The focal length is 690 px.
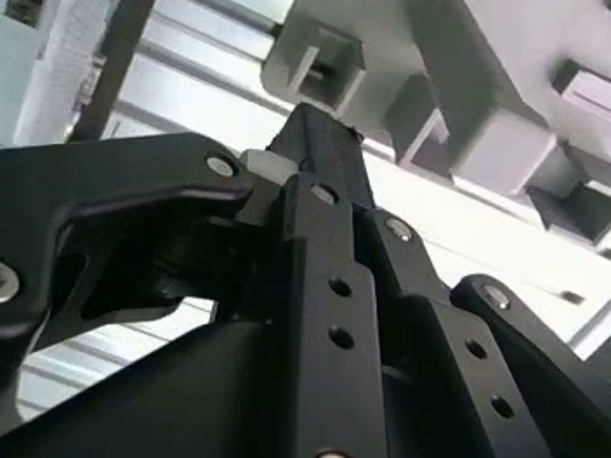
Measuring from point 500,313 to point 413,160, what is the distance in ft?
0.814

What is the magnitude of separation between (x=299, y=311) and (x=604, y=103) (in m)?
0.329

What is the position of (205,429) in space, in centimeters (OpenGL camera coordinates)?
(-1.0, -2.1, -7.3)

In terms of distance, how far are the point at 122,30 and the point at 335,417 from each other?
30.2cm

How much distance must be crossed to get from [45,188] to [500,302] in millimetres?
77

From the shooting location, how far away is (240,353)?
8.6cm

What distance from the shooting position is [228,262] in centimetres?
11.2

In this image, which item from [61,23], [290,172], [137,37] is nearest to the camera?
[290,172]

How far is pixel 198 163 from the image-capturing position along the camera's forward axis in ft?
0.360

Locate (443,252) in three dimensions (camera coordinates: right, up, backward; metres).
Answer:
(0.087, -0.014, -0.444)

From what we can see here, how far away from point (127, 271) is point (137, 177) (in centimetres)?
1.6

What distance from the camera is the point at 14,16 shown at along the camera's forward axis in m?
0.181

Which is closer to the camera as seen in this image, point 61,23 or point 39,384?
point 61,23

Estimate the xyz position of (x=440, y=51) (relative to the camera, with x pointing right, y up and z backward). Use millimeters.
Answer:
(61, 81, -310)

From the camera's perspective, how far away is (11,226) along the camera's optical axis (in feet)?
0.257

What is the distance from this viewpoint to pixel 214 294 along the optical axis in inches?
4.43

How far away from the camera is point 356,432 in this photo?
0.072 metres

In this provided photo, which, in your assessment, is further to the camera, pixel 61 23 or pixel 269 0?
pixel 269 0

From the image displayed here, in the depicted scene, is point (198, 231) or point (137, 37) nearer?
point (198, 231)

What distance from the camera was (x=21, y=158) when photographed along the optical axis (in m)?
0.089

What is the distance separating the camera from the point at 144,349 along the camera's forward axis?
491 mm

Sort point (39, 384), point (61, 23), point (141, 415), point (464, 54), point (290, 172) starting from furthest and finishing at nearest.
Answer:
point (39, 384), point (464, 54), point (61, 23), point (290, 172), point (141, 415)

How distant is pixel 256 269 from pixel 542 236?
14.28 inches
